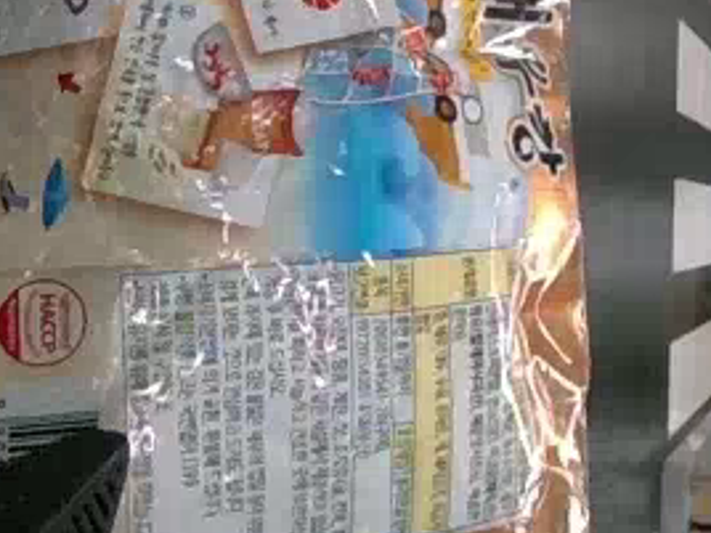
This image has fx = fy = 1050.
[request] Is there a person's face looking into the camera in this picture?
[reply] No, there is no person's face looking into the camera.
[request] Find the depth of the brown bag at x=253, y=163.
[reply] About 7.9 inches
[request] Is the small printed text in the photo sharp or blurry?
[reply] Blurry
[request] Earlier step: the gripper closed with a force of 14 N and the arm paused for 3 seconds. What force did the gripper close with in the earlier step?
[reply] 14 N
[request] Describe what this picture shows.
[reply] A close-up of a shiny plastic food package, turned sideways, with a blue illustration, a panel of Korean text and a round HACCP mark, with a dark object in the lower left corner.
